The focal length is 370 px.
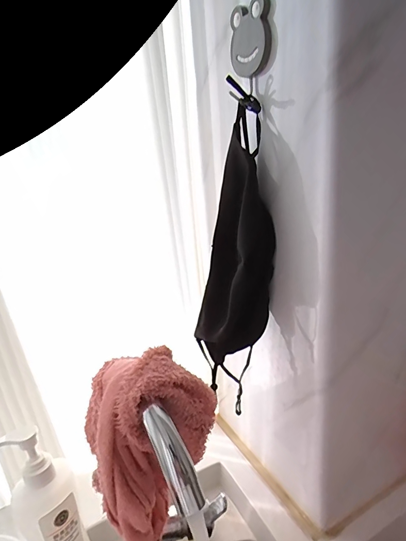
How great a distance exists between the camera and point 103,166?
47.8cm

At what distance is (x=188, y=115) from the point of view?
48.1 centimetres

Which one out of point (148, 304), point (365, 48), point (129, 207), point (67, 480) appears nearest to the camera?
point (365, 48)

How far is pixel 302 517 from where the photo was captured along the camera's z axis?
1.470ft

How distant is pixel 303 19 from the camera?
1.572ft

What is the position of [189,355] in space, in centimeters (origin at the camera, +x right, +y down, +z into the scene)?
(-2.0, 13.0, 55.9)

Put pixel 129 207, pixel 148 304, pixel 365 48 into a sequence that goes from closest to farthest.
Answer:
pixel 365 48 < pixel 129 207 < pixel 148 304

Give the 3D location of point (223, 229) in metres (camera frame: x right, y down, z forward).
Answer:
(0.023, -0.045, 0.400)

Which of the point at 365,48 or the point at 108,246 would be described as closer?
the point at 365,48

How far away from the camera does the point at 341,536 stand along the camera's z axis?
0.416m

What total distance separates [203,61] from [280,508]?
58.8 cm

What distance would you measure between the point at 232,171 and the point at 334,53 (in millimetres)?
139

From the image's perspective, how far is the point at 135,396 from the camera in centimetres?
28.2

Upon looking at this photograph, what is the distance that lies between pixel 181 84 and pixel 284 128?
0.200 meters

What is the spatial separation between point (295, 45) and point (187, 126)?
7.50 inches

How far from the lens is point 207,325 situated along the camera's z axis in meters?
0.423

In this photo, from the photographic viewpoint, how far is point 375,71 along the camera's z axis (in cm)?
42.6

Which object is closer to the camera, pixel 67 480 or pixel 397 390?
pixel 67 480

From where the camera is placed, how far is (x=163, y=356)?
321 millimetres

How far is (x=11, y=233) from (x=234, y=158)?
28.6 centimetres

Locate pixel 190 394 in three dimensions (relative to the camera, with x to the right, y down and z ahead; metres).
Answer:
(-0.011, 0.109, 0.322)

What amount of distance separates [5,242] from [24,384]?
0.593 ft

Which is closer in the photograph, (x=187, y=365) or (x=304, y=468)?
(x=304, y=468)
